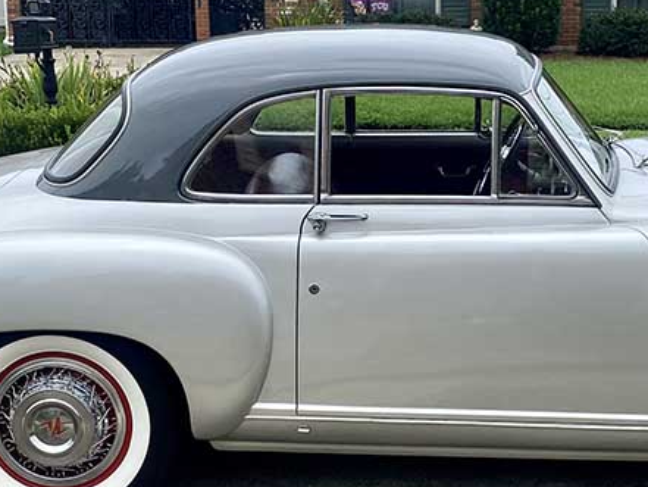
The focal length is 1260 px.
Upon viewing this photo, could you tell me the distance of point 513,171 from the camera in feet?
13.0

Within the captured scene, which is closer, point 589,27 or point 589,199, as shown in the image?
point 589,199

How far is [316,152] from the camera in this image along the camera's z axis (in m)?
4.01

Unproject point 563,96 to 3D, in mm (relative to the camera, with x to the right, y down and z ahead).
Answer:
(869, -535, 4537)

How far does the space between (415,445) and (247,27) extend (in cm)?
1975

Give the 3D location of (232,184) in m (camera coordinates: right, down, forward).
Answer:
(-0.28, -0.18, 4.04)

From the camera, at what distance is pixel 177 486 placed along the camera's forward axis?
4.36 metres

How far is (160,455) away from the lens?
3.95m

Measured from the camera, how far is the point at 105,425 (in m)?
3.96

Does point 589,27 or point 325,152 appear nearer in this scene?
point 325,152

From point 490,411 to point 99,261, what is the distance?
125 cm

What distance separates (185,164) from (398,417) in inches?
40.4

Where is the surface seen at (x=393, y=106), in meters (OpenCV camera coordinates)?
(0.23, -0.45, 4.18)

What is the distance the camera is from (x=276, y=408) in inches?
154

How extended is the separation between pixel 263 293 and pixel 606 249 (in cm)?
104

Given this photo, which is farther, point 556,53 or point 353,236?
point 556,53

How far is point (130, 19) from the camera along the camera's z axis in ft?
74.9

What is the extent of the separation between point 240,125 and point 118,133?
0.40 m

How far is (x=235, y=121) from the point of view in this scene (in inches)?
158

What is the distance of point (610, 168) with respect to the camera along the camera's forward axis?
13.9 feet

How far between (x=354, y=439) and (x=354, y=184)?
83cm
